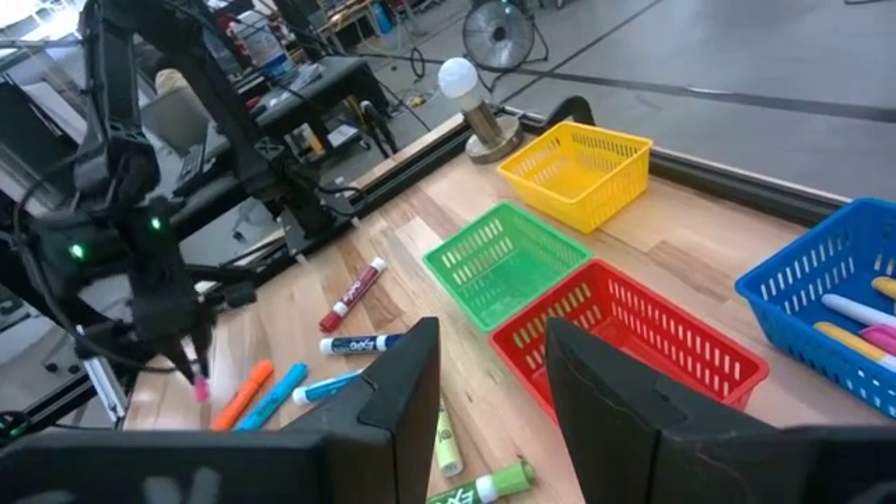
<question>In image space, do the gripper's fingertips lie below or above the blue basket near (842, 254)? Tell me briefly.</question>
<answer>In the picture, the gripper's fingertips are below the blue basket near (842, 254).</answer>
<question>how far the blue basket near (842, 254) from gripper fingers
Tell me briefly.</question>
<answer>Around 32.5 cm to the blue basket near (842, 254).</answer>
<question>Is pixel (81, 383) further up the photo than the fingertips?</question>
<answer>No.</answer>
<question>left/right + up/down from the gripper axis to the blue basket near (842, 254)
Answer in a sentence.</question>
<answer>You'd move 25.7 cm right and 5.2 cm down.</answer>
